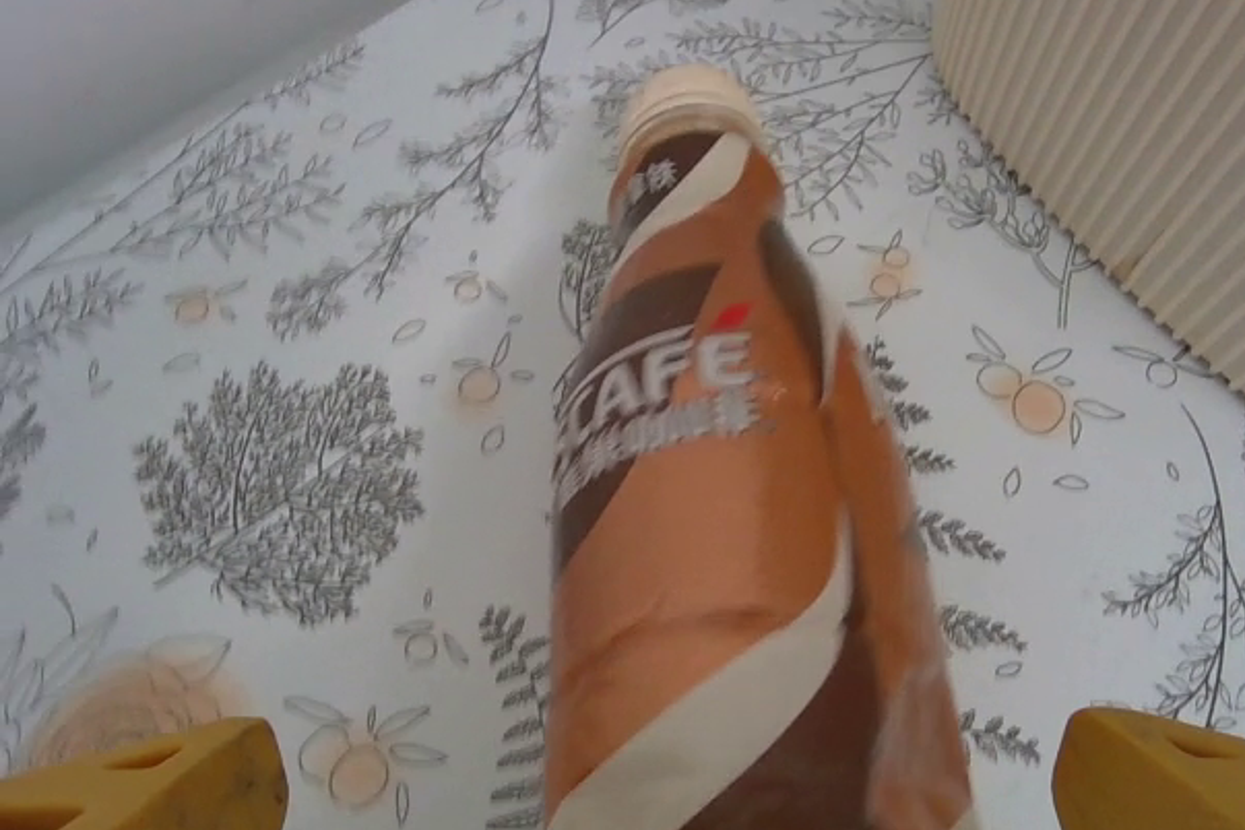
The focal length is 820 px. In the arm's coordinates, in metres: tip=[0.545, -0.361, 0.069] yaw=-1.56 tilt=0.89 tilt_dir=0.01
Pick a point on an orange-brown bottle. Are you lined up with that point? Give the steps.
Orange-brown bottle: at (758, 767)
Where the gripper would land if lowered straight down: (668, 755)
Offset right in the image ≈ 0.010 m
Offset up in the image ≈ -0.002 m
Image right, in the arm's axes = (cos(yaw), sin(yaw)) = (cos(-1.56), sin(-1.56)) = (0.011, -1.000)
Image up, in the arm's axes = (-sin(yaw), cos(yaw)) = (1.000, 0.011)
Move = offset right × image right + offset up × image up = 0.010 × (0.011, -1.000) + (-0.002) × (1.000, 0.011) = (-0.002, -0.010) m
Target = tip + move = (0.545, -0.361) + (-0.002, -0.010) = (0.543, -0.371) m
Distance to move = √((-0.002)² + (-0.010)²) = 0.010 m
Lined up (within 0.02 m)? 0.010 < 0.02, so yes
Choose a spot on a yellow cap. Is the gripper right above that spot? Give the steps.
Yellow cap: at (694, 85)
Where the gripper would land if lowered straight down: (668, 755)
Offset right in the image ≈ 0.007 m
Offset up in the image ≈ 0.138 m
Image right, in the arm's axes = (cos(yaw), sin(yaw)) = (cos(-1.56), sin(-1.56)) = (0.011, -1.000)
Image up, in the arm's axes = (-sin(yaw), cos(yaw)) = (1.000, 0.011)
Move = offset right × image right + offset up × image up = 0.007 × (0.011, -1.000) + 0.138 × (1.000, 0.011) = (0.138, -0.005) m
Target = tip + move = (0.545, -0.361) + (0.138, -0.005) = (0.683, -0.366) m
Distance to move = √(0.138² + (-0.005)²) = 0.138 m
Lined up (within 0.02 m)? 0.138 ≥ 0.02, so no
